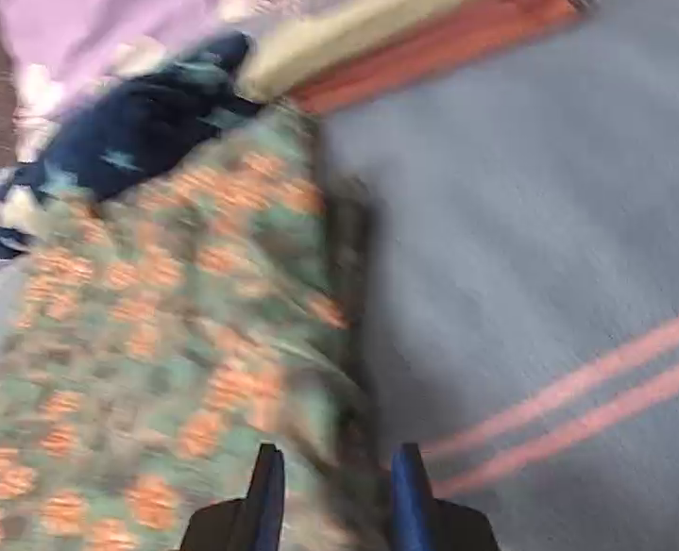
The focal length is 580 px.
### quick check: the point at (407, 392) or the point at (176, 13) closer to cam?
the point at (407, 392)

### So which is further, the point at (219, 466) or the point at (49, 259)?
The farther one is the point at (49, 259).

### Given the point at (378, 50) and the point at (299, 384), return the one closer to the camera.
the point at (299, 384)

### Depth to the point at (220, 414), please. Round it.
The depth is 19 cm.

